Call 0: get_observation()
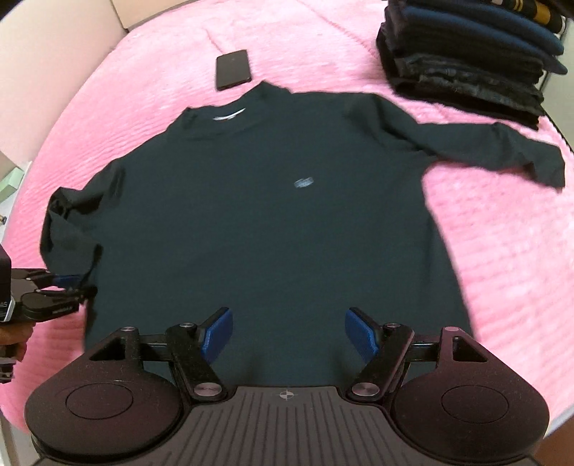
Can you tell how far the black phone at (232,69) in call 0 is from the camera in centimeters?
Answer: 49.9 cm
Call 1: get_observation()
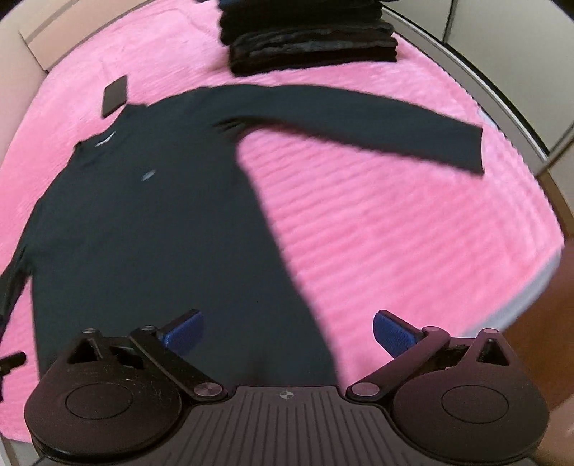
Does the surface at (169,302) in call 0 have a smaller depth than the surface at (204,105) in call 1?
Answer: yep
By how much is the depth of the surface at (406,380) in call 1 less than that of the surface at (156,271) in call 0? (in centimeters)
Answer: 26.4 cm
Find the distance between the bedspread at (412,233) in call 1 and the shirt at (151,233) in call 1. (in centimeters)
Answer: 36.1 cm
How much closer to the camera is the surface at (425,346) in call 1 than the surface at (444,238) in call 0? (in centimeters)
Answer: 22.0 cm
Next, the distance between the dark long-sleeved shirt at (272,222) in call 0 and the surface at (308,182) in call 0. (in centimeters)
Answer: 7.7 cm
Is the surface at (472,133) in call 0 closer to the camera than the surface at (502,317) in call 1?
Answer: nope
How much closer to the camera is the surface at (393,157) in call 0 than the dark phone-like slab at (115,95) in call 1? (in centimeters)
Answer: 14.6 cm
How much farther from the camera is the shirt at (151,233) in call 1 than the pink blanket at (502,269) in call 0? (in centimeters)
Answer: 7.7 cm
